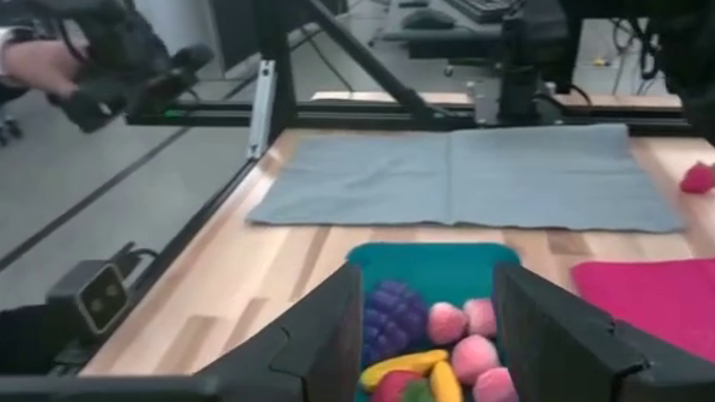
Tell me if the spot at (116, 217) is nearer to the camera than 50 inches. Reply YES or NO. NO
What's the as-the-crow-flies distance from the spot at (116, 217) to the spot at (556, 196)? My estimate is 79.3 inches.
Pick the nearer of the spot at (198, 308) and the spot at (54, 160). Closer: the spot at (198, 308)
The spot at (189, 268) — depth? Maybe 17.7 inches.
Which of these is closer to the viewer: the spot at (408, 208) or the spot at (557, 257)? Pretty sure it's the spot at (557, 257).
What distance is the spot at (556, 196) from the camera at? 19.8 inches, roughly.
